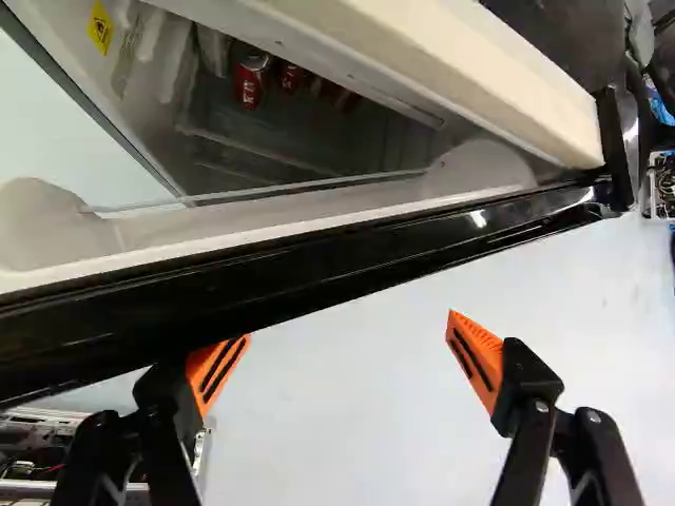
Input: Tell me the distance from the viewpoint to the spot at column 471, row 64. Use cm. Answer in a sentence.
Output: The depth is 14.0 centimetres.
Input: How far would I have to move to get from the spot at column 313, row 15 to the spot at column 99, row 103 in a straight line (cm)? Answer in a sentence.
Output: That's roughly 24.3 centimetres.
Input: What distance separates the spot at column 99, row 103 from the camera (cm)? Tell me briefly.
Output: Looks like 22.7 centimetres.
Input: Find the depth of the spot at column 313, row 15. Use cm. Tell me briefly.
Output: Roughly 11.8 centimetres.
